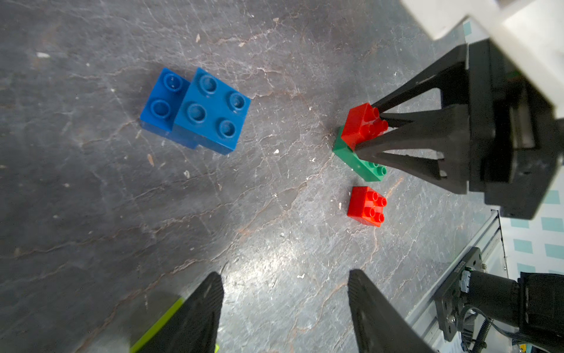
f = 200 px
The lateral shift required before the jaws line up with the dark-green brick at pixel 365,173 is 9 centimeters to the right.
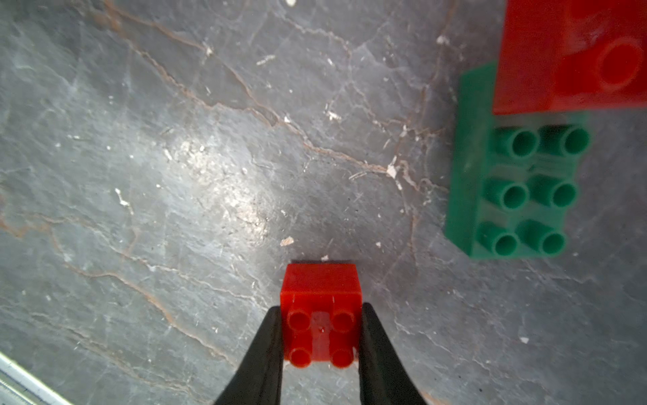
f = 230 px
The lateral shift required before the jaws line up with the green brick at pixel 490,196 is 6 centimeters to the right.
